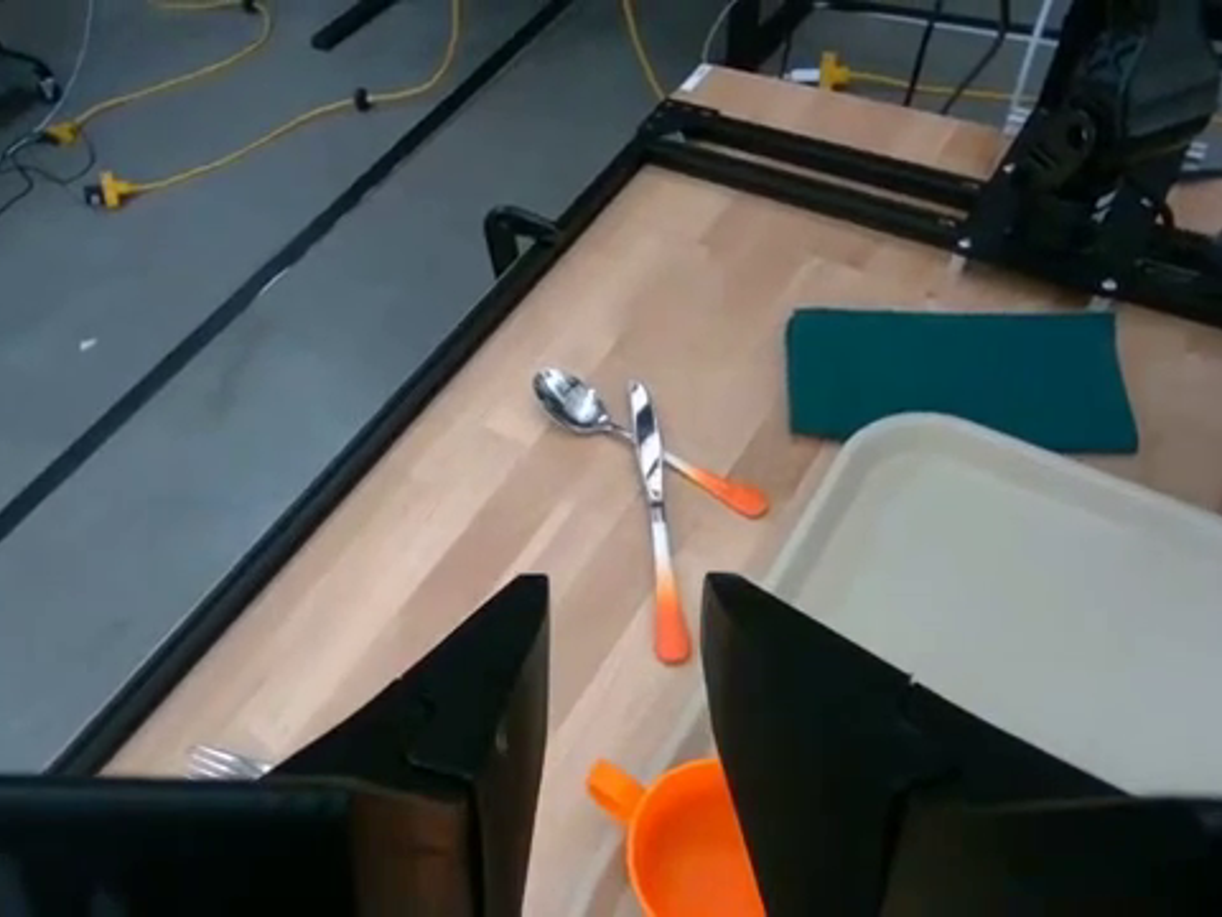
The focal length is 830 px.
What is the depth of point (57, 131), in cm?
277.2
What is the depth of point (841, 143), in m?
0.783
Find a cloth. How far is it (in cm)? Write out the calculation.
Position in the image: (1009, 370)
Edges: (786, 377), (1122, 383)
Apparent size = sqrt((1122 - 786)^2 + (383 - 377)^2) = 336 px
Actual size: about 23.8 cm
Depth = focal length * actual size / apparent size = 830 * 23.8 / 336 = 58.8 cm
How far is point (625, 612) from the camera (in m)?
0.554
